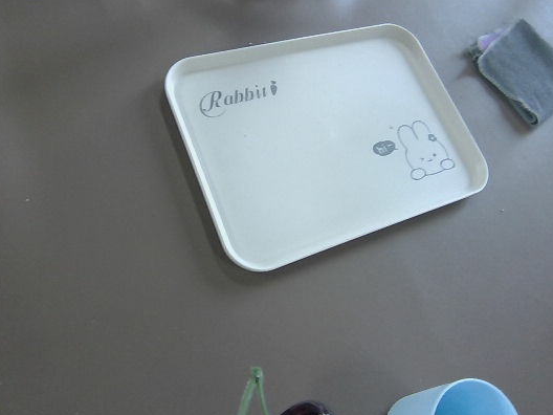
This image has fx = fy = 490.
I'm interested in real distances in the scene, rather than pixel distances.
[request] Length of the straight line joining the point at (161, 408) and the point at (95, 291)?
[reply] 0.101 m
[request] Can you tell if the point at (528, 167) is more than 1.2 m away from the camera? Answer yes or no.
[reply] no
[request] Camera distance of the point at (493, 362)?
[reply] 0.460 m
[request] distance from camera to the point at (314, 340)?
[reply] 0.416 m
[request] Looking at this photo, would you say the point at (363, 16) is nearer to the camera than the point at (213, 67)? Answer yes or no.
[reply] no
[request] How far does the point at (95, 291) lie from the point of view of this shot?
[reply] 0.377 m
